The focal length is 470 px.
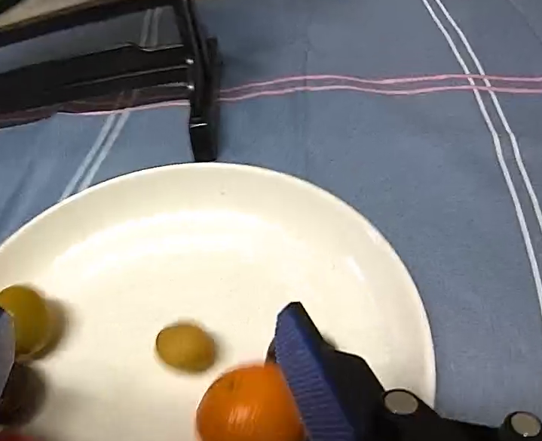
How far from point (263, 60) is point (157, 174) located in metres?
0.178

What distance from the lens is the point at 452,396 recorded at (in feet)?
0.637

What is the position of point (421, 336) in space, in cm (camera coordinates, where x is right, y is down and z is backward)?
(6.7, 4.9, -19.0)

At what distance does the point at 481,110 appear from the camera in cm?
30.5

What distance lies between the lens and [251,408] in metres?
0.163

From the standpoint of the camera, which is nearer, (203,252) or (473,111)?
(203,252)

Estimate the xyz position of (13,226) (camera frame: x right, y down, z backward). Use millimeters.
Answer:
(-188, 6, -303)

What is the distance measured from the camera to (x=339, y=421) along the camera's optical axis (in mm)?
84

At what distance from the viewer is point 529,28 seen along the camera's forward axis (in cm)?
36.4

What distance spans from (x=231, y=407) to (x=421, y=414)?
0.099m

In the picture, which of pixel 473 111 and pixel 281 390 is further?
pixel 473 111

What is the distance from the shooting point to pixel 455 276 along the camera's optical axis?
0.233m

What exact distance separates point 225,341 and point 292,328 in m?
0.121

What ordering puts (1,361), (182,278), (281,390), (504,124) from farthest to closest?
1. (504,124)
2. (182,278)
3. (281,390)
4. (1,361)

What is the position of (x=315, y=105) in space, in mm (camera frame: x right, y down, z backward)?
(36, -85, -341)

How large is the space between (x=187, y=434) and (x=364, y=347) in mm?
91

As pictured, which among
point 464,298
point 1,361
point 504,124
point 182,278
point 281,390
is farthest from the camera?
point 504,124

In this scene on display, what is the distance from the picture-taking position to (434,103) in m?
0.318

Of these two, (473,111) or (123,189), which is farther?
(473,111)

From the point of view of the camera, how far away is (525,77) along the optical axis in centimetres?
32.1

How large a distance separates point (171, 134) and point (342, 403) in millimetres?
306

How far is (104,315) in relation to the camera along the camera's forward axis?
244 mm

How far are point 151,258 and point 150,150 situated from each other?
113 millimetres
